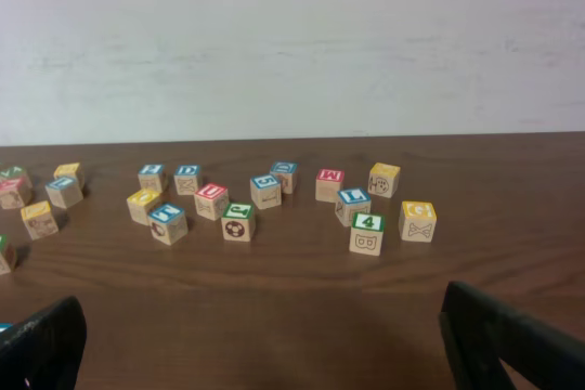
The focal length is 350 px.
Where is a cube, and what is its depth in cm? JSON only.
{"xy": [415, 223], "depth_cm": 35.4}
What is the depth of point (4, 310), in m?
0.319
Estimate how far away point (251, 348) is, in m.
0.271
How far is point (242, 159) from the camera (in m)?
0.554
